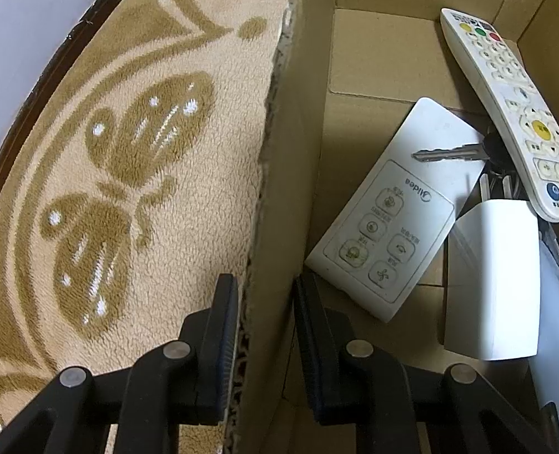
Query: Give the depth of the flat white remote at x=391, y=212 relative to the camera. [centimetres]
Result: 15.3
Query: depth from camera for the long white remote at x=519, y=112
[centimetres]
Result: 12.0
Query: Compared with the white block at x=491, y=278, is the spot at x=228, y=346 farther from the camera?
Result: No.
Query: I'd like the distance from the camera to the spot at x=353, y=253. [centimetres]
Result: 15.2
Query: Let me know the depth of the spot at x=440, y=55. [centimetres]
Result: 17.5
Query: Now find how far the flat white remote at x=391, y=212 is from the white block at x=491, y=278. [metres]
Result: 0.058
